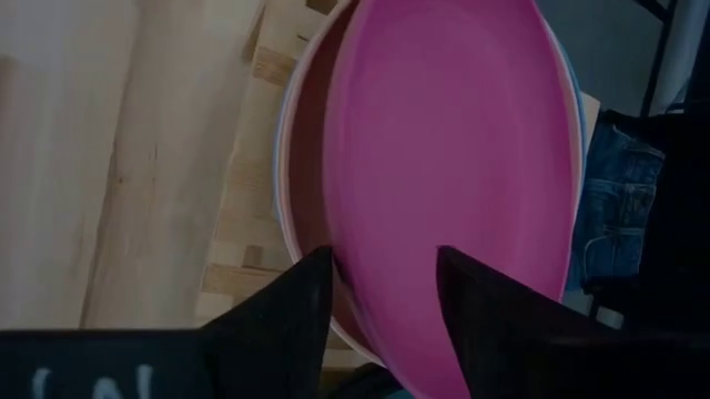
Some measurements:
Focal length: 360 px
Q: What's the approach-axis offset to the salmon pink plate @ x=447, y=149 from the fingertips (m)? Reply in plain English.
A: Around 0.094 meters forward.
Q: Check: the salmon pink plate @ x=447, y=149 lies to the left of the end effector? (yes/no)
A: No
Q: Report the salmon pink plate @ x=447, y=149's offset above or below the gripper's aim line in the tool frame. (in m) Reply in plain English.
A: Shift 0.017 meters up to line up.
